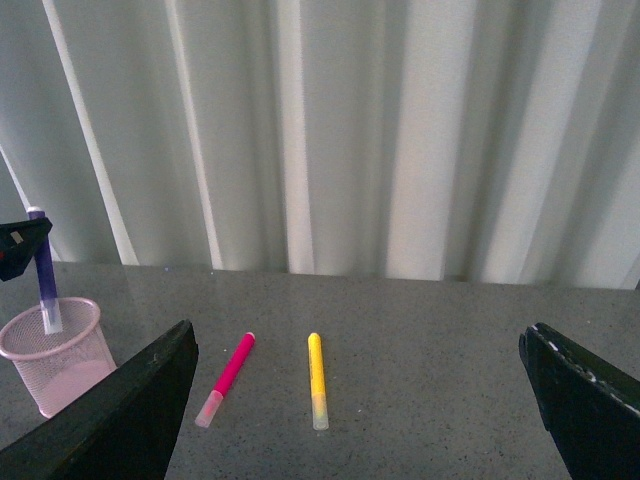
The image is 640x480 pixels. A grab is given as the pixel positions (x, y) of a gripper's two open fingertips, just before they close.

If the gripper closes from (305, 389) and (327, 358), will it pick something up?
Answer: No

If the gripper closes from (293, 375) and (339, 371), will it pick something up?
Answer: Yes

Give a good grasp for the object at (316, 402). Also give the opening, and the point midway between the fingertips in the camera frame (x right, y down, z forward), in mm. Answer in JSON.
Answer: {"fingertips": [[301, 375], [331, 374]], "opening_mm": 34, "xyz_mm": [-4, 150, 457]}

